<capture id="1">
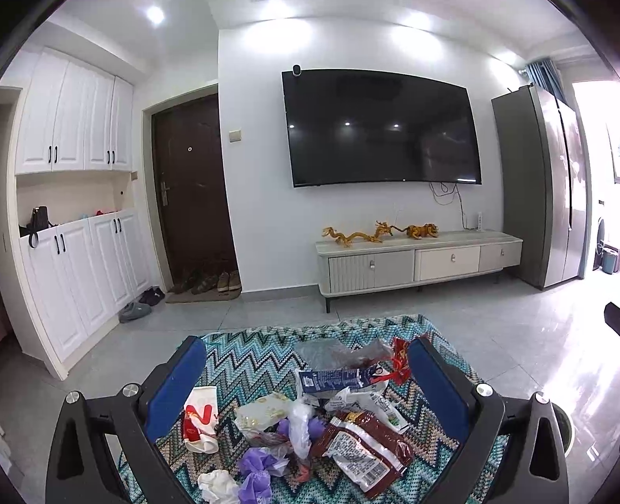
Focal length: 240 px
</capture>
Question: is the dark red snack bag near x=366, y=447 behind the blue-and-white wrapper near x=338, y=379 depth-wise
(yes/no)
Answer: no

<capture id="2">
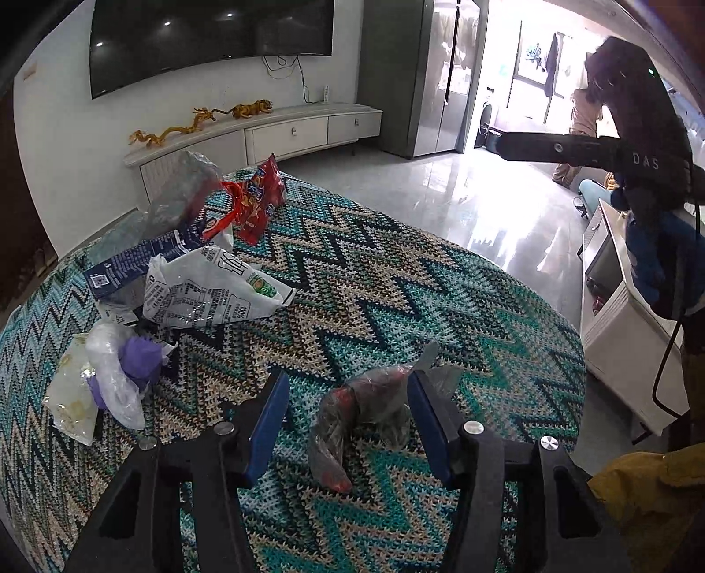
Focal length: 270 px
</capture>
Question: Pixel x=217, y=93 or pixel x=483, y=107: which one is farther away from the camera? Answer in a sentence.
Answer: My answer is pixel x=483, y=107.

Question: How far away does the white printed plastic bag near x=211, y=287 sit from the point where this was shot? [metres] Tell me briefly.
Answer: Maybe 0.183 m.

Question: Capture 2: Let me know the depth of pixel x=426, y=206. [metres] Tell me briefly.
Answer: Roughly 1.346 m from the viewpoint.

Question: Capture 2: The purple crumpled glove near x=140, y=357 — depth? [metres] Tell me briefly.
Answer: Roughly 0.136 m.

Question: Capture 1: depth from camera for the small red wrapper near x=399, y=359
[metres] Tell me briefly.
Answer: Roughly 0.377 m from the viewpoint.

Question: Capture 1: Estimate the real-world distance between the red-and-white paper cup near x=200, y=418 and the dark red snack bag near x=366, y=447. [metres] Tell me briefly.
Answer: Approximately 0.234 m.

